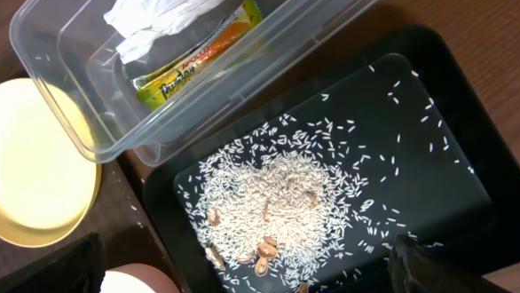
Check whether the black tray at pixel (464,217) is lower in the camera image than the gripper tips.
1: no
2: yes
1
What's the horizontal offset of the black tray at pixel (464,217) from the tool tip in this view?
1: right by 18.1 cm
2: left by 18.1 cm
1
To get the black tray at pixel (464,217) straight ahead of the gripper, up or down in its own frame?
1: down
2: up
1
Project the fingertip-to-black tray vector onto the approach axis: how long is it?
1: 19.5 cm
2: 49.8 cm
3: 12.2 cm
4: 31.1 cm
3
